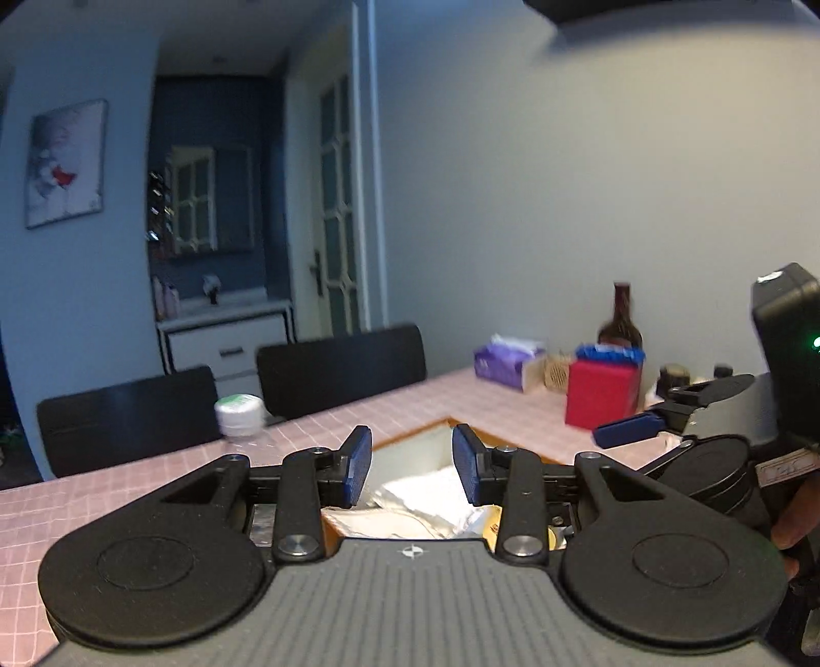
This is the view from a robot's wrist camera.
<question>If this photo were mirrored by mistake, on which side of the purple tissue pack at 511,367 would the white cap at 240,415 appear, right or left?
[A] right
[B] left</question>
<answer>[A]</answer>
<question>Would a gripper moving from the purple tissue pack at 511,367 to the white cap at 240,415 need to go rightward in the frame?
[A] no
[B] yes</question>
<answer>[A]</answer>
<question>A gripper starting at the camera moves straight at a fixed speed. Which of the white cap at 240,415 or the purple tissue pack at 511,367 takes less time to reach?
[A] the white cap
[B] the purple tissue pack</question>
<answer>[A]</answer>
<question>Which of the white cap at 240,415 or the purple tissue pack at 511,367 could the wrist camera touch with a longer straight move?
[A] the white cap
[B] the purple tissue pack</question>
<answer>[B]</answer>
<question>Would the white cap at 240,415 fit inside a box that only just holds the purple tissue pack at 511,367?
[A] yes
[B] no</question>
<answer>[A]</answer>
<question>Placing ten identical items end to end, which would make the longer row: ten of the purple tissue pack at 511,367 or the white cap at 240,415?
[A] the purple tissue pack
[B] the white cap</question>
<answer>[A]</answer>
